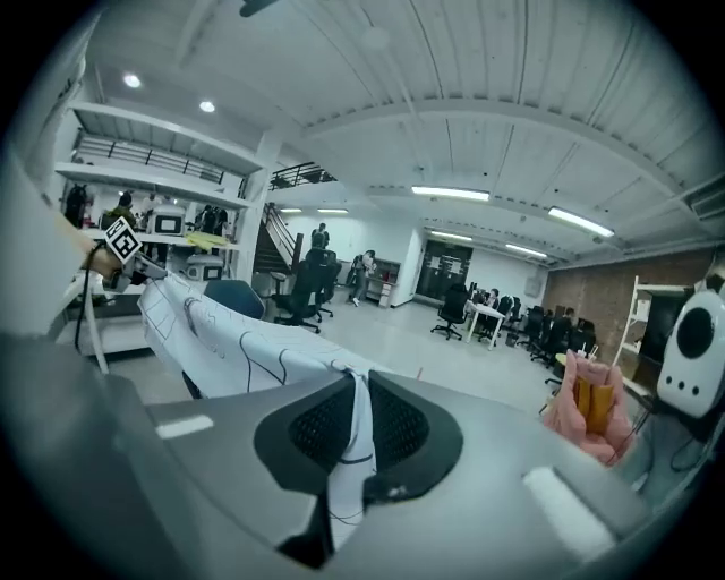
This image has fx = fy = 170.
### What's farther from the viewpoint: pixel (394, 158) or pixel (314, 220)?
pixel (314, 220)

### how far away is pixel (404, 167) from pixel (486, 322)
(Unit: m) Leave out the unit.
3.65

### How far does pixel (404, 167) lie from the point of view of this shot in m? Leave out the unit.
2.84

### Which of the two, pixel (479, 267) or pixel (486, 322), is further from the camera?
pixel (479, 267)

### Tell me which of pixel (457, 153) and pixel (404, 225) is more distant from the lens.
pixel (404, 225)

